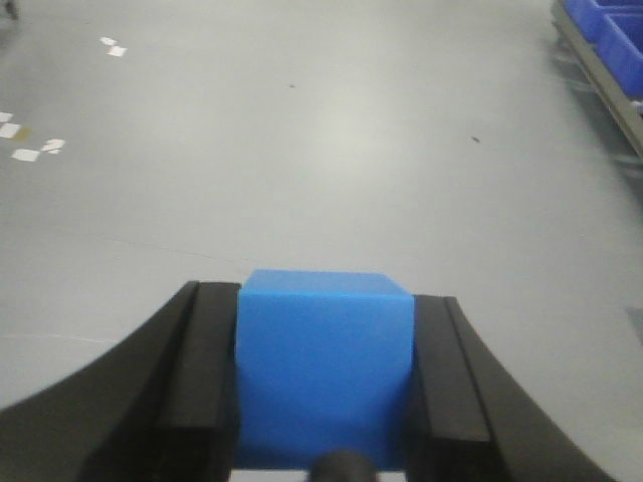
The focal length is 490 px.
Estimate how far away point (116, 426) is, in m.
0.063
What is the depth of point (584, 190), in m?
1.746
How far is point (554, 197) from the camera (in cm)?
169.9
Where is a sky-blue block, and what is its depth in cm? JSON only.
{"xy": [325, 338], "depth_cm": 9.2}
